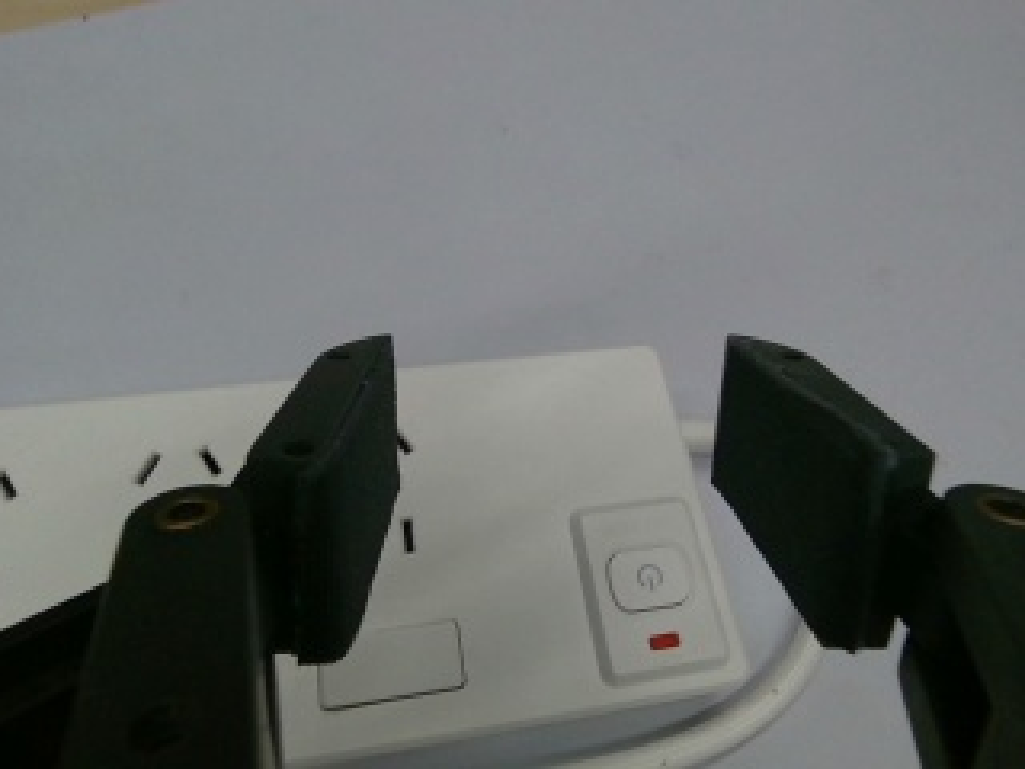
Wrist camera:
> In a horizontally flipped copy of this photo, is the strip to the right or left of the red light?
right
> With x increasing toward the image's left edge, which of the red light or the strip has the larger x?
the strip
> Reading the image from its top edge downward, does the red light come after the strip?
yes
